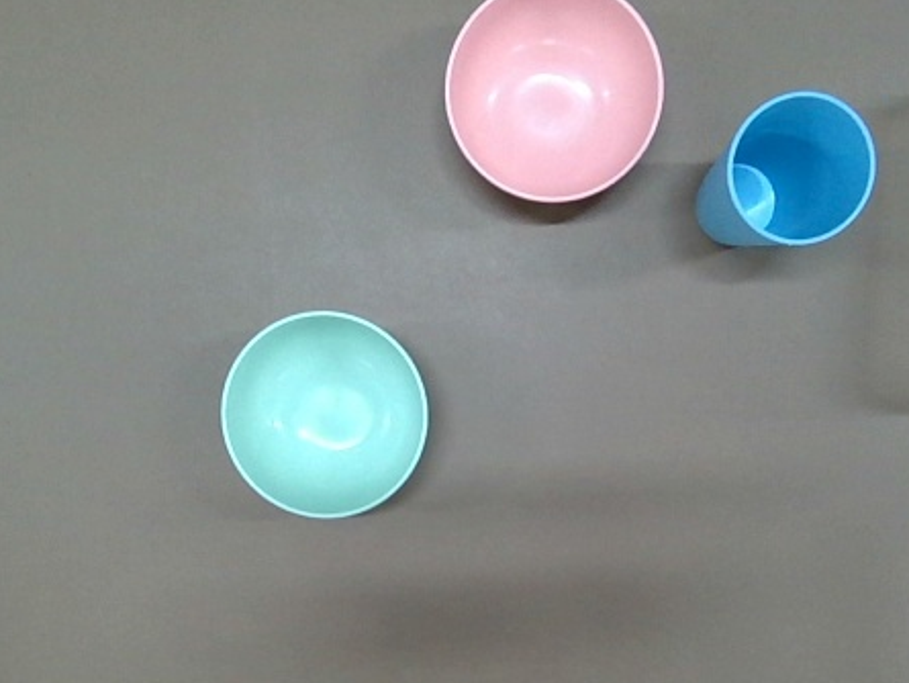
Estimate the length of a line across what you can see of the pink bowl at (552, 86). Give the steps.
True size ~ 13.8 cm
Opposite edges: (444, 88), (664, 88)
Size in pixels = 664 - 444 = 220 px
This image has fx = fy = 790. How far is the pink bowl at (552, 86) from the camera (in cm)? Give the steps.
Depth = focal length * true size / size in pixels = 790 * 13.8 / 220 = 49.6 cm
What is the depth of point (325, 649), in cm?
59.0
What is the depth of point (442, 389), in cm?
56.8
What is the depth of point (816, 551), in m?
0.57
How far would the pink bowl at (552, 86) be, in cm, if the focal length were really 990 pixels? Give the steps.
Depth = focal length * true size / size in pixels = 990 * 13.8 / 220 = 62.1 cm
